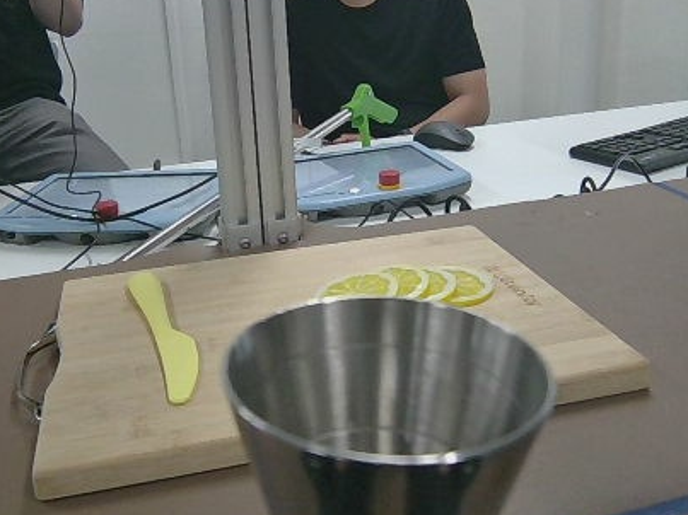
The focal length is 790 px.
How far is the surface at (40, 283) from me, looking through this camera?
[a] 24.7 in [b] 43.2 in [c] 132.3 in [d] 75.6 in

[a]

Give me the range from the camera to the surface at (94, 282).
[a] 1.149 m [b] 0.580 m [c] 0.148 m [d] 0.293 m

[b]

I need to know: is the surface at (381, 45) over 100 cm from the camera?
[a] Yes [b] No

[a]

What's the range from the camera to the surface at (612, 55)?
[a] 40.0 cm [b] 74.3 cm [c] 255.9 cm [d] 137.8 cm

[c]

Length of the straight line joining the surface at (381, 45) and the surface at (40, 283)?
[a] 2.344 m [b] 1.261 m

[b]

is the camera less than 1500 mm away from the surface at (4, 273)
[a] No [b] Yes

[b]

